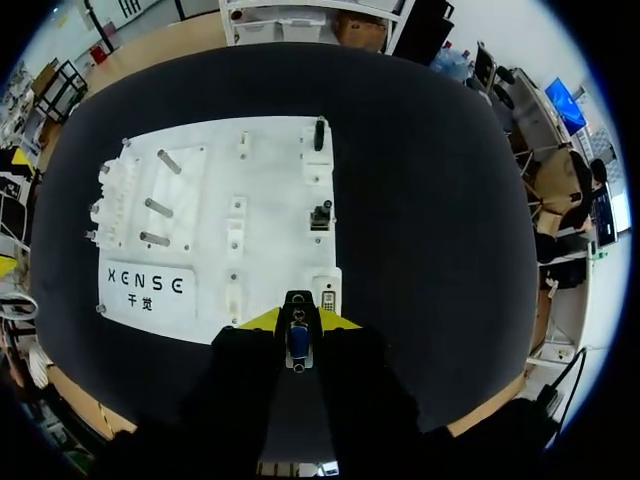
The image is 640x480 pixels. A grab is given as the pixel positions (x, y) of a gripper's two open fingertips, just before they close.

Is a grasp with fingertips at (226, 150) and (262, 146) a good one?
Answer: Yes

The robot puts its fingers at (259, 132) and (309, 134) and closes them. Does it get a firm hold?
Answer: No

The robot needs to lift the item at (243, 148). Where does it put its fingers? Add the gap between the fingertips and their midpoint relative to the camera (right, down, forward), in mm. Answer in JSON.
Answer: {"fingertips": [[229, 144], [260, 144]], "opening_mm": 35, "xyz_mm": [-70, -99, 211]}

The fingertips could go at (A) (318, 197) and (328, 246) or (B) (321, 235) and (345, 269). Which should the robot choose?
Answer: A

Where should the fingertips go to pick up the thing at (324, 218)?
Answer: [[297, 228], [340, 221]]

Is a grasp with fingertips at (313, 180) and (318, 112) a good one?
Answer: Yes

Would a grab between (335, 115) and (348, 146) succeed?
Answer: No

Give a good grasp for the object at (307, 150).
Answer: [[296, 147], [335, 155]]

